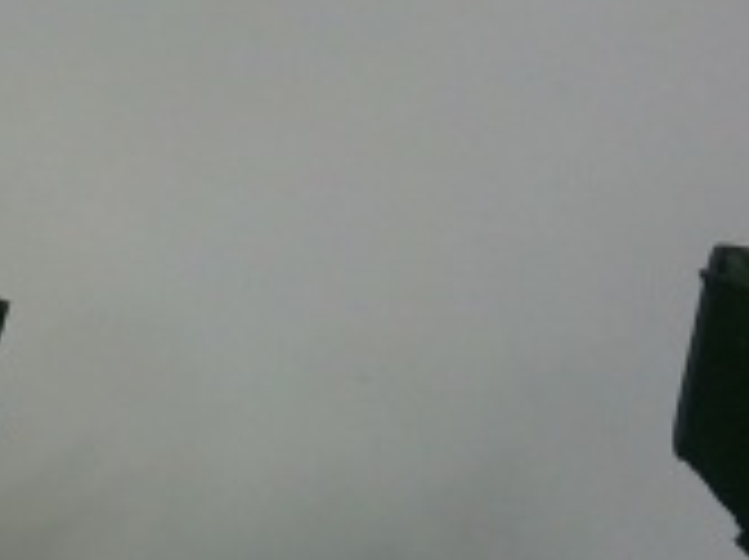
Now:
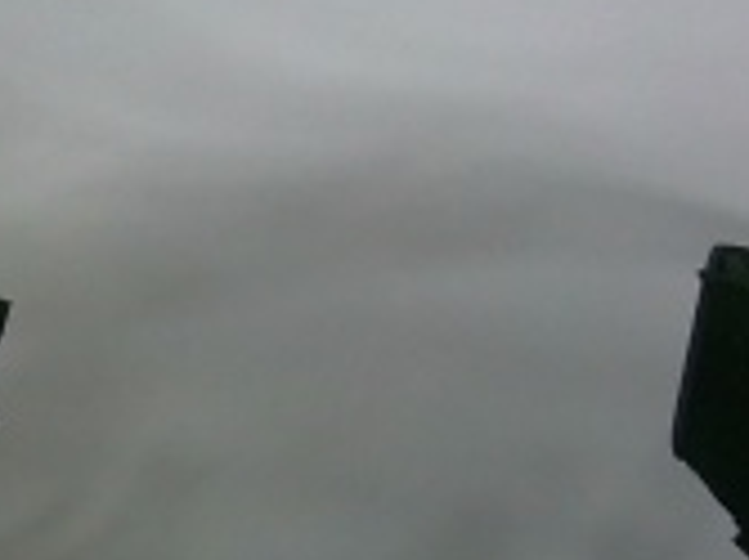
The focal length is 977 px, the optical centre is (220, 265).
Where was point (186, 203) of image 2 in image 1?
[216, 167]
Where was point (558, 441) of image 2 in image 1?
[631, 423]
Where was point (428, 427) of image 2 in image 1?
[489, 413]
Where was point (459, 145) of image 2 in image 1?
[509, 88]
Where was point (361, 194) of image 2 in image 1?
[404, 149]
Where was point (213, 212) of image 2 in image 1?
[245, 176]
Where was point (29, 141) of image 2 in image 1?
[45, 103]
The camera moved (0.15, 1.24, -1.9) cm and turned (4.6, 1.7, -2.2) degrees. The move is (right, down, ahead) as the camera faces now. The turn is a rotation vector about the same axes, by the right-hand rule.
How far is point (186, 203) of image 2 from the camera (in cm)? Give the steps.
In image 1: (216, 167)
Lens distortion: small
Corrected for the turn = (216, 167) rotated by (-4.6, -1.7, 2.2) degrees = (189, 245)
Parallax in y = 245 - 203 = 42 px
Pixels from centre = 245 - 265 = -20 px
Depth = (focal length · move down - pixels from centre · move ahead) / parallax = (977 · 1.24 - (-20) · (-1.9)) / 42 = (1211.48 - 38) / 42 = 1173.48 / 42 = 27.9 cm
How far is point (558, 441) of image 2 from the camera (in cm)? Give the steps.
In image 1: (631, 423)
Lens distortion: small
Corrected for the turn = (631, 423) rotated by (-4.6, -1.7, 2.2) degrees = (596, 518)
Parallax in y = 518 - 441 = 77 px
Pixels from centre = 518 - 265 = 253 px
Depth = (focal length · move down - pixels from centre · move ahead) / parallax = (977 · 1.24 - 253 · (-1.9)) / 77 = (1211.48 - (-480.7)) / 77 = 1692.18 / 77 = 22.0 cm
